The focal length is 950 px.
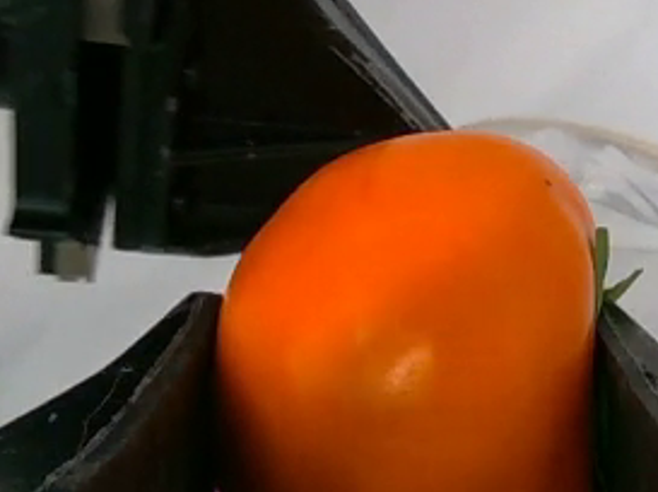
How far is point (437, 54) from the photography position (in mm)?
503

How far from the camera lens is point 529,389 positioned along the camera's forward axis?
11.1cm

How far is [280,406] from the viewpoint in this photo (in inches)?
4.55

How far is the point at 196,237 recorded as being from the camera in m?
0.209

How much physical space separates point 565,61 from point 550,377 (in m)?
0.396

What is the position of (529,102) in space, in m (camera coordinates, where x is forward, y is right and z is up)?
(0.475, 0.103, 0.074)

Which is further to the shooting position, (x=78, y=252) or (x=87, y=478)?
(x=78, y=252)

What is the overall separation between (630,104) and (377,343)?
38.6 cm

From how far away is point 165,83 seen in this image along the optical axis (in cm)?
18.1

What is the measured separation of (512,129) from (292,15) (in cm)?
30.4

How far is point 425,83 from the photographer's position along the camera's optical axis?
1.630ft

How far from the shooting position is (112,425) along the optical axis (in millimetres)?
98

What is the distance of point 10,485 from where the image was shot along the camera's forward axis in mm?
83

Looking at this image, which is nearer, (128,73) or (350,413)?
(350,413)

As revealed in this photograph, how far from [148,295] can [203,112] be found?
30.8cm

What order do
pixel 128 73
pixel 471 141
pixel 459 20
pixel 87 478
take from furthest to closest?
1. pixel 459 20
2. pixel 128 73
3. pixel 471 141
4. pixel 87 478

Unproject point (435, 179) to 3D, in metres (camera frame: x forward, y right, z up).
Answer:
(0.122, 0.014, 0.009)

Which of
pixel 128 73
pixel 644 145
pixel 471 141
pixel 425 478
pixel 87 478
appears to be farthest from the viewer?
pixel 644 145

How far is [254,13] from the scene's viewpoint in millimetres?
183

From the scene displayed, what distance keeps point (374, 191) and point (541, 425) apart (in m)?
0.036

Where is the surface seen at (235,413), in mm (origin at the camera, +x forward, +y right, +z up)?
(122, -12, -21)

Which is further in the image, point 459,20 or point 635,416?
point 459,20
